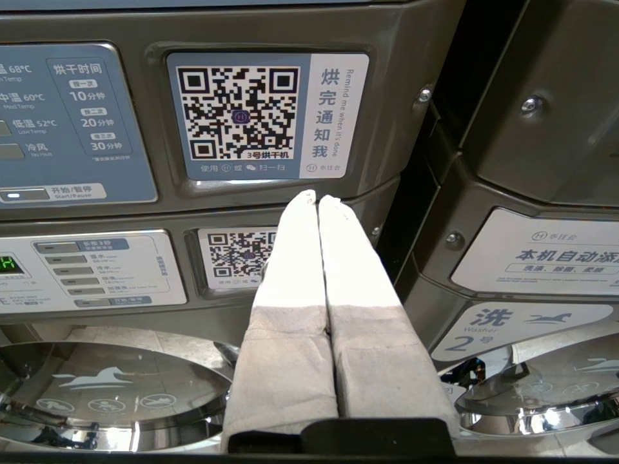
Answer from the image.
- Estimate the distance between the camera and the spot at pixel (109, 365). Use cm. Just the number.
= 50.4
- Give the depth of the spot at pixel (487, 293) relative to the camera. Use cm. Just the number.
= 40.2
- depth from camera for the spot at pixel (160, 252)
Use cm. Just the number.
= 30.3
- How far into the scene is the spot at pixel (136, 158), counting from the camera (cm)? Just the number.
= 23.5
- How big is the depth gap between the spot at pixel (46, 281) and the spot at pixel (97, 24) (cm)? Just the number.
= 13.5
- I'd like to know the distance between the spot at pixel (136, 158) and the spot at pixel (156, 377). Use cm. Just the number.
= 39.5
- Estimate the camera's range to the spot at pixel (156, 377). Use cm. Just the number.
= 53.7
